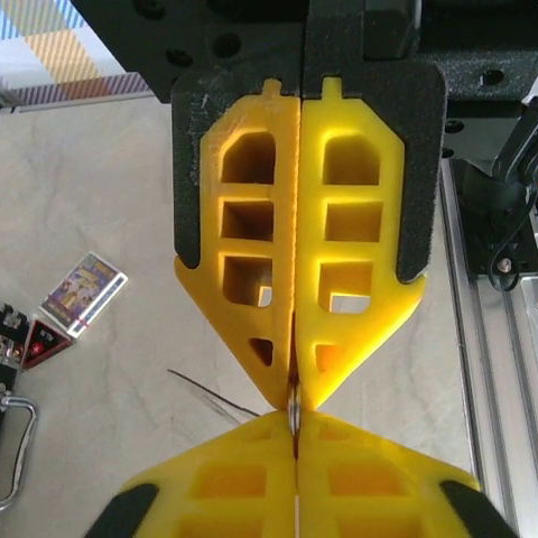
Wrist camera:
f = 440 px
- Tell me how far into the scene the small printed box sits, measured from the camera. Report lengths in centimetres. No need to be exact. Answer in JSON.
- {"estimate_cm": 51}
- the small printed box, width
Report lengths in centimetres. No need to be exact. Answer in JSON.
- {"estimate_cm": 9}
